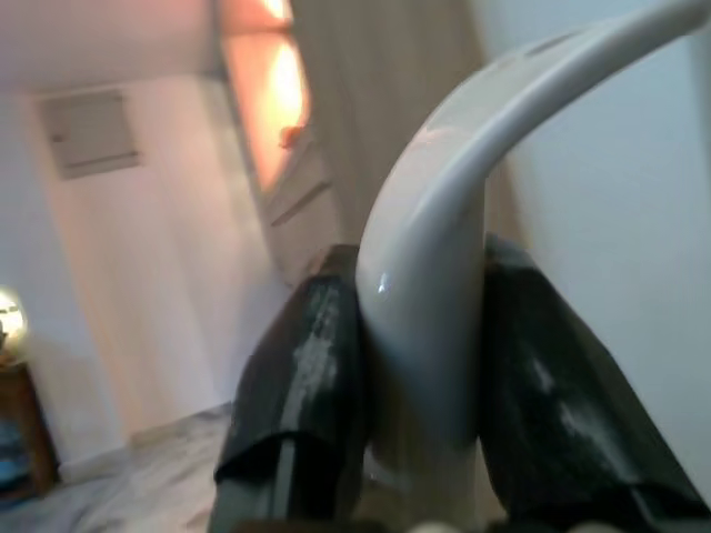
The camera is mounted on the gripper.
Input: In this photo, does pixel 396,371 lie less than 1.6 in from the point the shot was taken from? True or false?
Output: False
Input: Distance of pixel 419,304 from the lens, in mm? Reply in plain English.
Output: Pixel 419,304 sits 62 mm from the camera.
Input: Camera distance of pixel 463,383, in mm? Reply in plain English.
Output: The z-distance from the camera to pixel 463,383 is 67 mm.
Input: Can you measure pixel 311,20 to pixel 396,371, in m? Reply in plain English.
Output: The real-world distance between pixel 311,20 and pixel 396,371 is approximately 1.013 m.
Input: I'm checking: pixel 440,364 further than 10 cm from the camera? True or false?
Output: False
